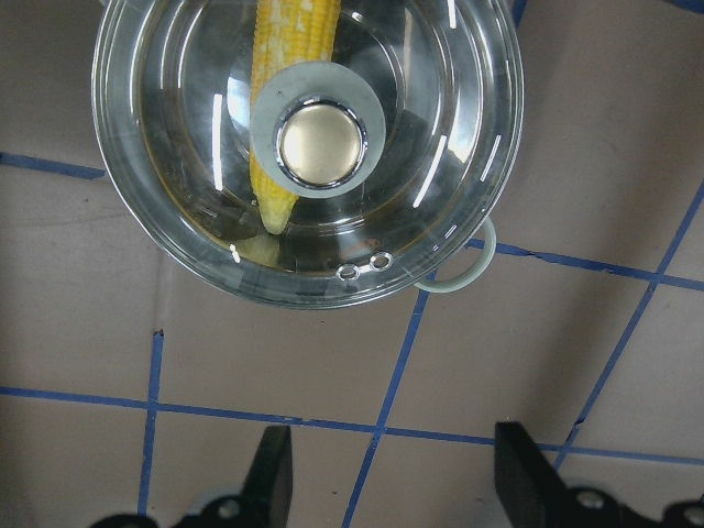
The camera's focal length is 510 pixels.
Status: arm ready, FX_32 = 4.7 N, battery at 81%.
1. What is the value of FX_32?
4.7 N
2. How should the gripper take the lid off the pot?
Grip the knob in the middle of the lid and lift it straight up.
3. depth check: the corn seen at <294, 39> beyond the point at <584, 29>? Format: JSON
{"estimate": false}
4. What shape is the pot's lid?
The lid is round.
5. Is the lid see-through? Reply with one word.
Yes
6. the depth at the knob seen at <321, 143>, in centimeters? Format: JSON
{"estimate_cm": 23.5}
